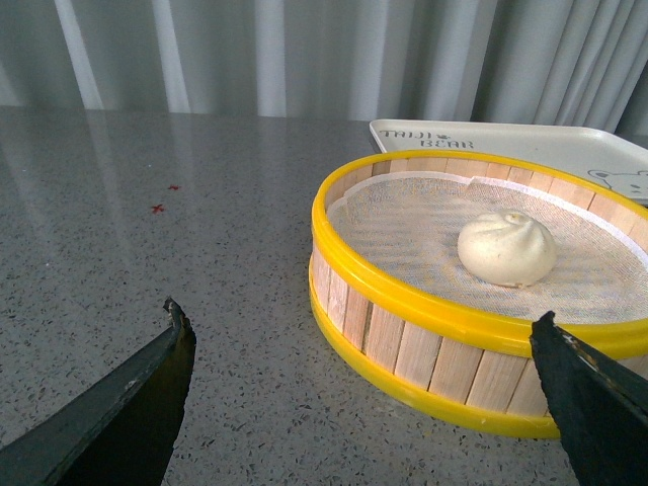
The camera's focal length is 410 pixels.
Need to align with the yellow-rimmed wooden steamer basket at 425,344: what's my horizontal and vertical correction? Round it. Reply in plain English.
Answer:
0.04 m to the right and 0.06 m down should do it.
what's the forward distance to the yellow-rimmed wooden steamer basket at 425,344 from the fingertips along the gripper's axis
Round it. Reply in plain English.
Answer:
0.06 m ahead.
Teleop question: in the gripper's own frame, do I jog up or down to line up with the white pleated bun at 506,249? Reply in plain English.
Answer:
To aim directly at the white pleated bun at 506,249, the end effector must shift, in its own frame, down.
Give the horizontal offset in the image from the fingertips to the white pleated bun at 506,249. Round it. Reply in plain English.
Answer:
Looks like 0.10 m to the right.
